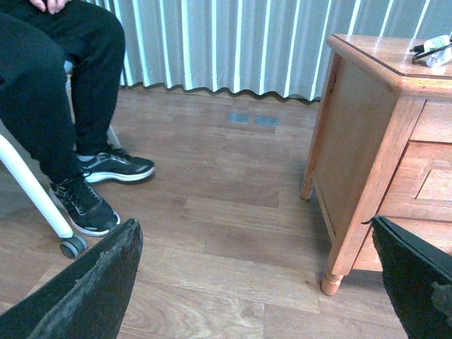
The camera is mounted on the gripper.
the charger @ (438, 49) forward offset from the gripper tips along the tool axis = 344 mm
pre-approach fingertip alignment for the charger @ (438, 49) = 286 mm right, then 22 mm up
